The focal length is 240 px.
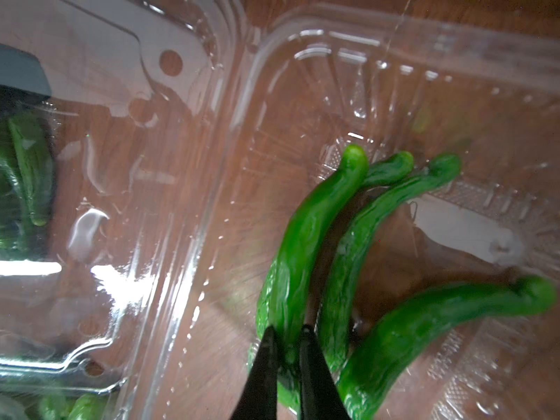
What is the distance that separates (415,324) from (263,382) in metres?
0.06

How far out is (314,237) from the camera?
3.97 inches

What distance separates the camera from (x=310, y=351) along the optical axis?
78mm

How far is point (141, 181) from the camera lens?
0.523ft

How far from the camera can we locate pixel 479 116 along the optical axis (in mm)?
87

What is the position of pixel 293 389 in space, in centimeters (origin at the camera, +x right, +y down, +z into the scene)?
(0.6, 7.1, 10.1)

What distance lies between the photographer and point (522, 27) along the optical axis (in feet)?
0.27

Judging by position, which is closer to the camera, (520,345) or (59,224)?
(520,345)

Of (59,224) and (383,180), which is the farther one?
(59,224)

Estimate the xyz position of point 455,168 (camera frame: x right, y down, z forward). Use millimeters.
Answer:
(71, -16, 91)

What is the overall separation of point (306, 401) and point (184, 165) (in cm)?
12.7

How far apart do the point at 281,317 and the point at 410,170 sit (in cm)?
8.1

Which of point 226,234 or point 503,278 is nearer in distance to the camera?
point 503,278

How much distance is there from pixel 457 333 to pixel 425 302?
0.065 feet

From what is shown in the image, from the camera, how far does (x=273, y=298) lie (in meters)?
0.11

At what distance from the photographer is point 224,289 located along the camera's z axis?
0.462 ft

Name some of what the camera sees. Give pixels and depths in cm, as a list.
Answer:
- open box [438, 34]: 9.1 cm

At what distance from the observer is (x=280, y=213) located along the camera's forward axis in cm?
12.4
